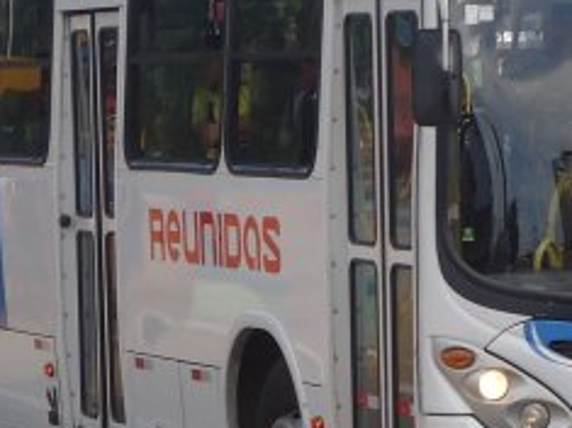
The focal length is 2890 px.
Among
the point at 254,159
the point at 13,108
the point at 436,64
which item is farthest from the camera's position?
the point at 13,108

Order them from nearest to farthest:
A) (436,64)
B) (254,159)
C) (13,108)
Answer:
(436,64) → (254,159) → (13,108)

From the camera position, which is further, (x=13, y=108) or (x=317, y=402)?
(x=13, y=108)

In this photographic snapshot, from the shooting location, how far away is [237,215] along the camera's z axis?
1274cm

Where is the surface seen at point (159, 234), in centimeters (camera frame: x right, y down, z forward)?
(-60, 10, 1366)

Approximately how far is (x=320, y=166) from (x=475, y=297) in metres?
1.32

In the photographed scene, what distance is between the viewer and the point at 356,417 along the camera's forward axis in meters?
11.6

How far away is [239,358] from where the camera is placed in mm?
12828

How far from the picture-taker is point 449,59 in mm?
10719

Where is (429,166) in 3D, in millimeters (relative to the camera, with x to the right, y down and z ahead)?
(538, -178, 10834)

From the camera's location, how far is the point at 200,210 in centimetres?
1317

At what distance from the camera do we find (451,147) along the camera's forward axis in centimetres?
1084

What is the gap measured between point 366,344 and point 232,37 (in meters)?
1.99

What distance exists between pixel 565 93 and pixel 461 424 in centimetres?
131

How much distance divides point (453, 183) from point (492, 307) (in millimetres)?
491

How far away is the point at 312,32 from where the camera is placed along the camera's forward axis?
12026 mm

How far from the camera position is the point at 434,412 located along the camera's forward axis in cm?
1078

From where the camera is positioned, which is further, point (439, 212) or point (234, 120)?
point (234, 120)

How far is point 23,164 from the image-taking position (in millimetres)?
15546

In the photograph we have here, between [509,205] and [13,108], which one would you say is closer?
[509,205]

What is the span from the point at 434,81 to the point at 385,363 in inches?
49.9

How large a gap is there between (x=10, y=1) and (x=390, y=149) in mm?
4977

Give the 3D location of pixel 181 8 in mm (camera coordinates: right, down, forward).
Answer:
(-488, -960, 13550)
